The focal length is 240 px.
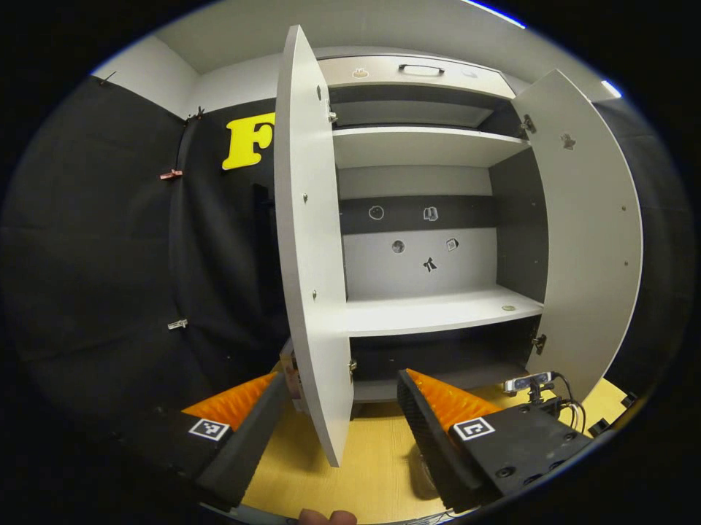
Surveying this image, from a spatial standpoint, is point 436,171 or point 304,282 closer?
point 304,282

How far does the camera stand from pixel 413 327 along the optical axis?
433 millimetres

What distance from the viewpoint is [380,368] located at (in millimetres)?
575

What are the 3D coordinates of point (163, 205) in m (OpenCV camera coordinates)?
(-0.755, -0.272, 0.698)

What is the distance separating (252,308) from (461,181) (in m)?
0.947

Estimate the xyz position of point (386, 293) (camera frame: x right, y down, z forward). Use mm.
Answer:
(110, 106, 694)

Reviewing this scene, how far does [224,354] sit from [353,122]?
1.150 meters

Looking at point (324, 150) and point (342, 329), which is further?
point (342, 329)

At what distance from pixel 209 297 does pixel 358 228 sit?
0.695 metres

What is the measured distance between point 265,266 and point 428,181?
2.263 feet

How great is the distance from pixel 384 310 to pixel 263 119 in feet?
3.315

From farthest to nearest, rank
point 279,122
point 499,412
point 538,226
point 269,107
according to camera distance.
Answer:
point 269,107
point 538,226
point 279,122
point 499,412

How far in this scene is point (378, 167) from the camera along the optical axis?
66.0 cm

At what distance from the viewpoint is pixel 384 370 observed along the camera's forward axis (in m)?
0.564

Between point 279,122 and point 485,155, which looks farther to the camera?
point 485,155

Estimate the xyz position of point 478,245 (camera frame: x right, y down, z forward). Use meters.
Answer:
(0.411, -0.064, 0.667)

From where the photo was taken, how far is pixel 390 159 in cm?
59.0

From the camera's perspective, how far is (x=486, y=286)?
2.124 feet

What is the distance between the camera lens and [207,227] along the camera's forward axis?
31.67 inches

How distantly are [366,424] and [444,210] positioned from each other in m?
0.732

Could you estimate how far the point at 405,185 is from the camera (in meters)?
0.662

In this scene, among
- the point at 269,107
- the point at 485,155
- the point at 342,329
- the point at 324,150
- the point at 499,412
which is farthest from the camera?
the point at 269,107

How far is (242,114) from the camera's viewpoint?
0.791 meters
